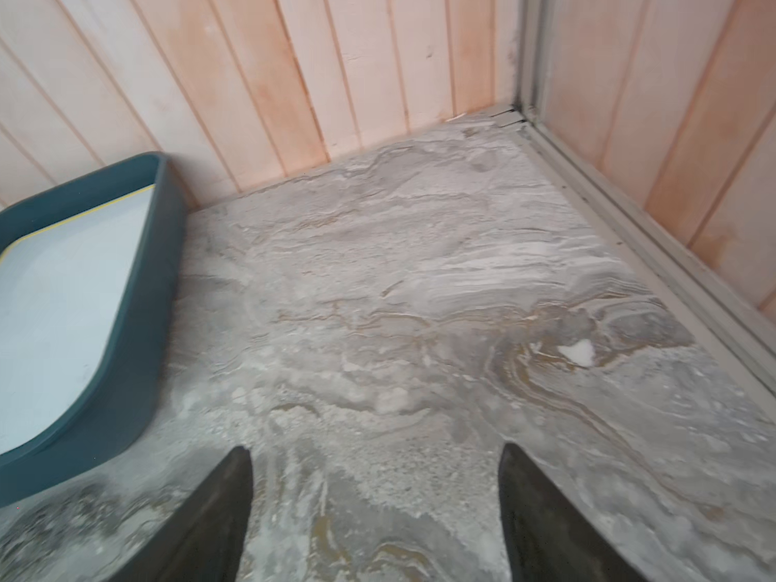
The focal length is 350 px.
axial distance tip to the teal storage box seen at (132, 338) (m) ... 0.15
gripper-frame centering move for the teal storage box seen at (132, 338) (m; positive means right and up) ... [-0.19, -0.08]
